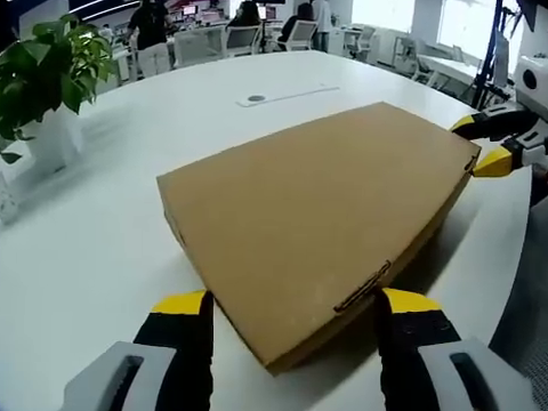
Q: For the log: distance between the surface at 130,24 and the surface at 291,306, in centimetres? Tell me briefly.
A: A string stretched from the surface at 130,24 to the surface at 291,306 would measure 305.7 centimetres.
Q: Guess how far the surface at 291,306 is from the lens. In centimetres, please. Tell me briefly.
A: The distance from the camera to the surface at 291,306 is 9.7 centimetres.
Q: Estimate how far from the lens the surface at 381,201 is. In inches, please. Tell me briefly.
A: The surface at 381,201 is at a depth of 5.5 inches.
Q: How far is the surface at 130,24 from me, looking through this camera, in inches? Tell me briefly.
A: Looking through the camera, the surface at 130,24 is about 68.5 inches away.
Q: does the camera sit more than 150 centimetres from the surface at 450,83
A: Yes.
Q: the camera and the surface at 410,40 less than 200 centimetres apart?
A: No.
